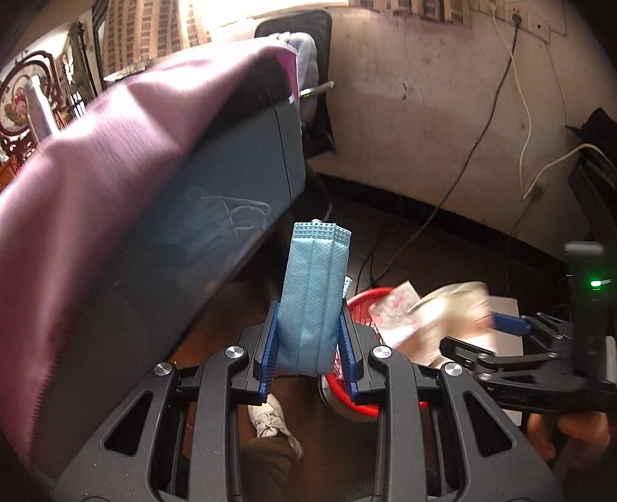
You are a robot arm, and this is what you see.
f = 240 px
Estimate the true distance between pixel (213, 226) and pixel (257, 358).
A) 0.043 metres
B) 0.069 metres
=> B)
Which is closer to where the photo was taken from, pixel (271, 259) or pixel (150, 219)?
A) pixel (150, 219)
B) pixel (271, 259)
=> A)
Check whether the distance from the camera to pixel (213, 226) exceeds 0.3 metres.
A) Yes
B) No
=> B)
